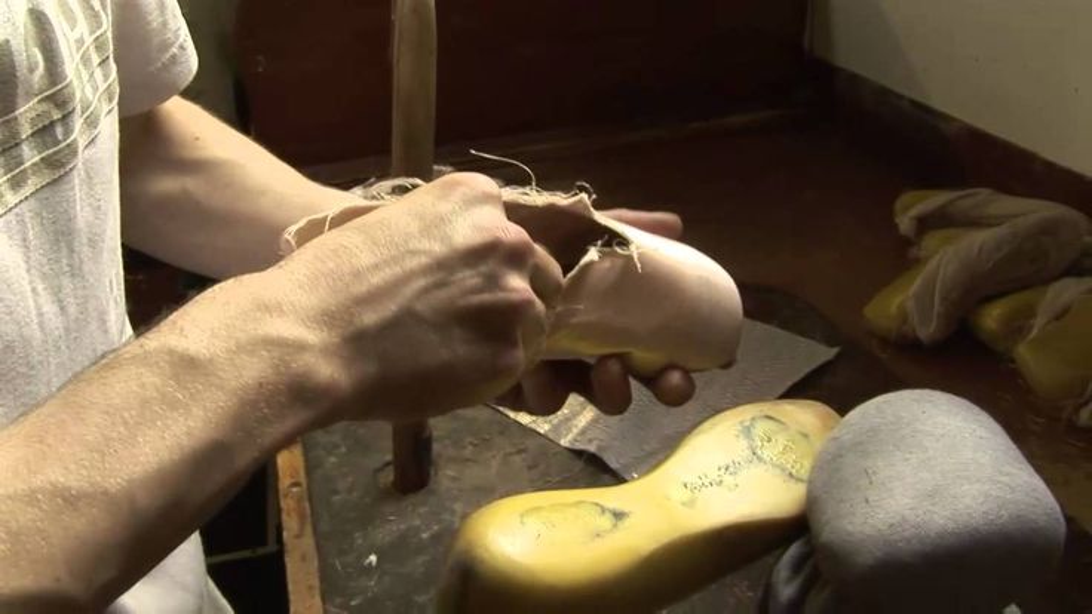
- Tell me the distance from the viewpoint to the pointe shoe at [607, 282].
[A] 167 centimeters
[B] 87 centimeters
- [B] 87 centimeters
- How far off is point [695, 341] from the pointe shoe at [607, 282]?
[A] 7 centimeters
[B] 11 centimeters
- [A] 7 centimeters
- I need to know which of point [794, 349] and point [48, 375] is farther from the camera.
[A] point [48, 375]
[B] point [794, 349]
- [B] point [794, 349]
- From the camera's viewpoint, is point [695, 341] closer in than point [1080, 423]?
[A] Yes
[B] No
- [A] Yes
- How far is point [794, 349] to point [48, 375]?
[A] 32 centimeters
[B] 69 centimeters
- [B] 69 centimeters
